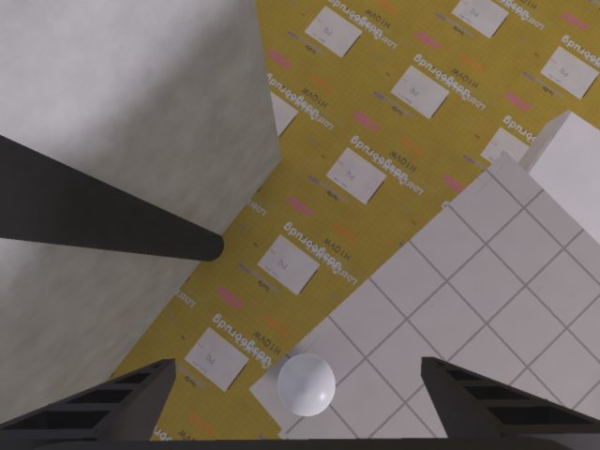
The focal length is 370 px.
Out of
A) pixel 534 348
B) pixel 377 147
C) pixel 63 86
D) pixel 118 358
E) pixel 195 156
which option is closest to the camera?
pixel 534 348

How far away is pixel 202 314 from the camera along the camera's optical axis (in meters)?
1.013

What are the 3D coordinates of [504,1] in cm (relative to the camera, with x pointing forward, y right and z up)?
(112.8, 62.3, 68.0)

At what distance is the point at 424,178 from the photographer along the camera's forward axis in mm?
1059

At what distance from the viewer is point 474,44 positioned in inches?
43.74

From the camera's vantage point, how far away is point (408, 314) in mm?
252

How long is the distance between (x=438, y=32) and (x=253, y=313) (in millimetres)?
990

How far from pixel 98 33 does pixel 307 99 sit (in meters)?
0.847

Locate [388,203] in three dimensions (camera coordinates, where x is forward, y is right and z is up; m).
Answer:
(1.051, 0.251, 0.060)

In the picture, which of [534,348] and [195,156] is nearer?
[534,348]

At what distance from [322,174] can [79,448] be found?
100.6 centimetres

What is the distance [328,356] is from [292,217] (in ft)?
2.645

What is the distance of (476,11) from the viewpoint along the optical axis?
1124 mm

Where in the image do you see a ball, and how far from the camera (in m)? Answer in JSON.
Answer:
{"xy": [306, 384], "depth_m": 0.213}

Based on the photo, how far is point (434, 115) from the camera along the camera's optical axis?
42.64 inches

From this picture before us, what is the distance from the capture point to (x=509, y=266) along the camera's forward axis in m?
0.256

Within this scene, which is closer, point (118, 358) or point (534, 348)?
point (534, 348)

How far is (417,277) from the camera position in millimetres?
255
